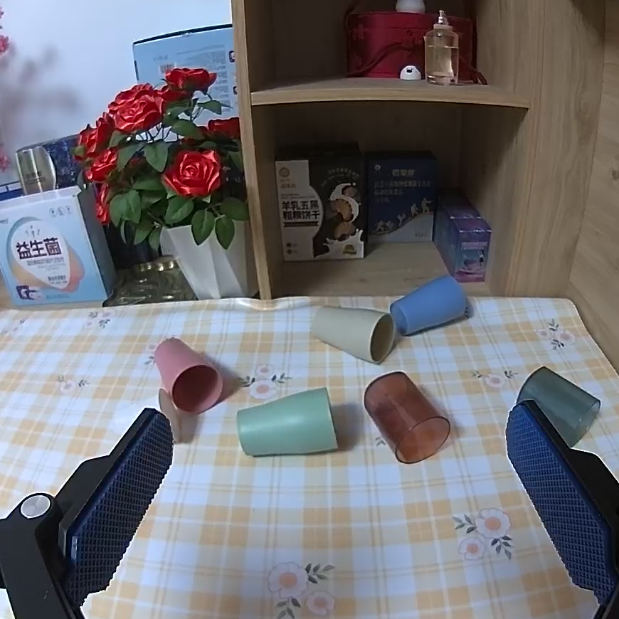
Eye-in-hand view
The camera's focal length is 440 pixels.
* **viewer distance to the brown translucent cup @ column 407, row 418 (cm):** 45.0
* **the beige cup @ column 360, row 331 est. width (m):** 0.064
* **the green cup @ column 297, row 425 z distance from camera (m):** 0.455
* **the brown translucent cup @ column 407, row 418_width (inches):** 2.5
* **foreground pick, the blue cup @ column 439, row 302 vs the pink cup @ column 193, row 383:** pink cup
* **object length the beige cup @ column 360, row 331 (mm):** 120
